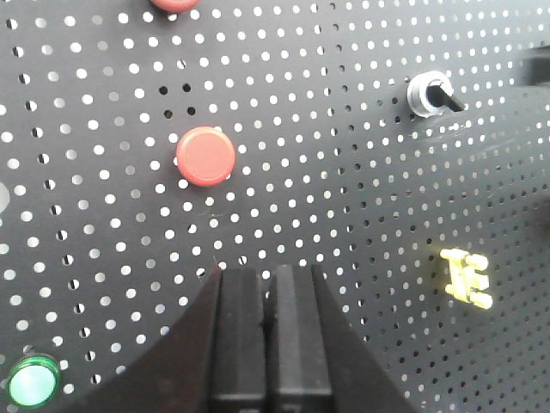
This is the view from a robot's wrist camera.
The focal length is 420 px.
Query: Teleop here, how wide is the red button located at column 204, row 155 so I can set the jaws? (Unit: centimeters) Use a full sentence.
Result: The breadth of the red button located at column 204, row 155 is about 4.0 centimeters.
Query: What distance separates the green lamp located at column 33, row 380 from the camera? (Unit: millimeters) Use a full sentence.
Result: In this image, the depth of the green lamp located at column 33, row 380 is roughly 248 millimeters.
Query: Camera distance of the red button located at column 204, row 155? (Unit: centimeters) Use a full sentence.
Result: The z-distance from the camera to the red button located at column 204, row 155 is 27.9 centimeters.
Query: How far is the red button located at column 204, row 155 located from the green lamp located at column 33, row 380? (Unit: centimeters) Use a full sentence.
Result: From the red button located at column 204, row 155 to the green lamp located at column 33, row 380 it is 16.6 centimeters.
